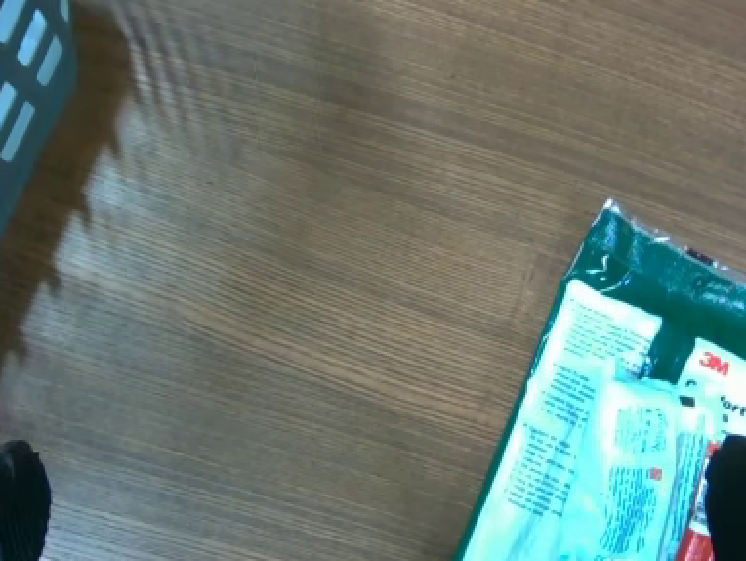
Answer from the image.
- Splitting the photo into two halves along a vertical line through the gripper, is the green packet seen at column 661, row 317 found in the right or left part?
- Right
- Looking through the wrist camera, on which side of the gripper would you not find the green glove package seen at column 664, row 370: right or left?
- Left
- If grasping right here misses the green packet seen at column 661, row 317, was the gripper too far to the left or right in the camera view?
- Left
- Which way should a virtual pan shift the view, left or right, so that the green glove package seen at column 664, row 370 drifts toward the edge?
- Left
